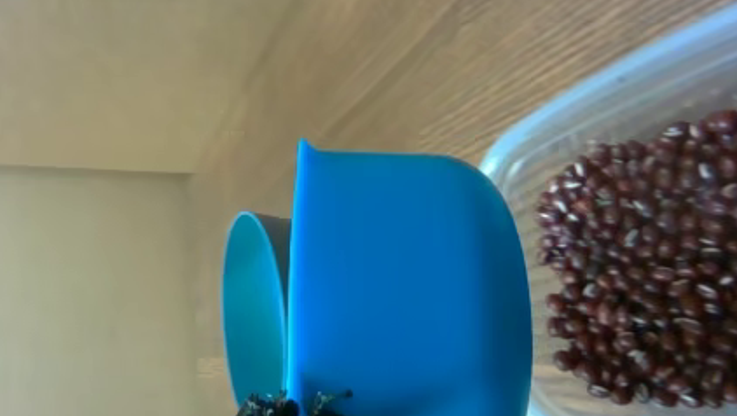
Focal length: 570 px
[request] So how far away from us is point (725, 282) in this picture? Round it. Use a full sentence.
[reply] From the viewpoint of this photo, point (725, 282) is 19 centimetres away.
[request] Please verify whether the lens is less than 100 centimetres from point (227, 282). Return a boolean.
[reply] True
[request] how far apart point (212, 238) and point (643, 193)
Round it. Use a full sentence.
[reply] The direct distance between point (212, 238) and point (643, 193) works out to 84 centimetres.
